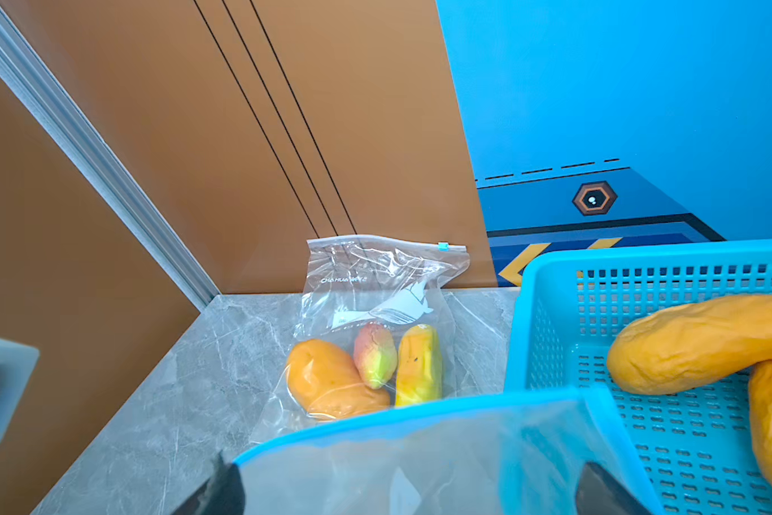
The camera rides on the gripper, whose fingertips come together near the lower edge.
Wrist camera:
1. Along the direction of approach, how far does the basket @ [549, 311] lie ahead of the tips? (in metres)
0.278m.
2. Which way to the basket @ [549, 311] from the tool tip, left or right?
My answer: right.
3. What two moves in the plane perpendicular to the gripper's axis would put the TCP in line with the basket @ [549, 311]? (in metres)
It's 0.144m to the right and 0.130m down.
